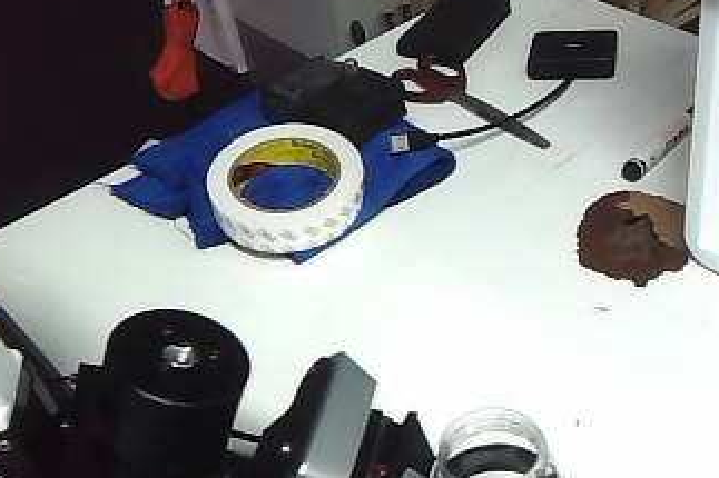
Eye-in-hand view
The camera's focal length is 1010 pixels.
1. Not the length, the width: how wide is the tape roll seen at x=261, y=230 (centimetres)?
11.0 cm
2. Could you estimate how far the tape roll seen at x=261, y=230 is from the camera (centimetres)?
70.8 cm
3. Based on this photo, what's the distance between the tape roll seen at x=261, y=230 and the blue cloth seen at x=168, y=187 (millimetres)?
132 mm
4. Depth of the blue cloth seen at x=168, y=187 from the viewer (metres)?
0.799 m
